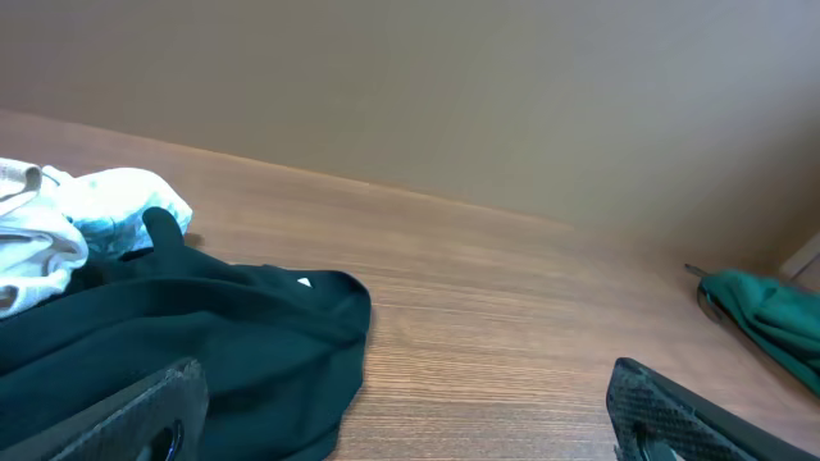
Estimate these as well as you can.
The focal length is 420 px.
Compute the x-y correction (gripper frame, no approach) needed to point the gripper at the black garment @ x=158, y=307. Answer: left: 0.124 m / down: 0.052 m
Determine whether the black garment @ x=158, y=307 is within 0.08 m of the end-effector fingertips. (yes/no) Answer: no
